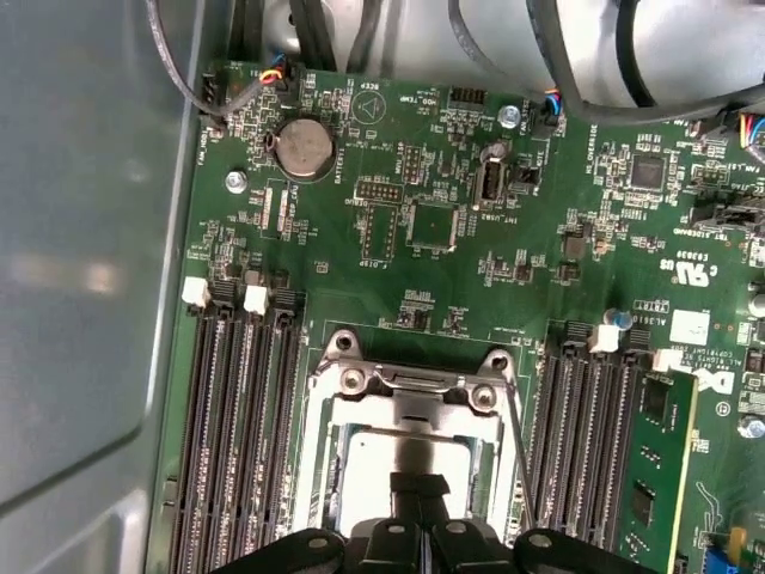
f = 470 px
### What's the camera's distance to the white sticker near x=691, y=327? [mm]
168 mm, roughly.

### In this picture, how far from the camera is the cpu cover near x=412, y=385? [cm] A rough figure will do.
17 cm from the camera.

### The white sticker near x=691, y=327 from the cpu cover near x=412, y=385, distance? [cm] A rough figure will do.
Around 10 cm.

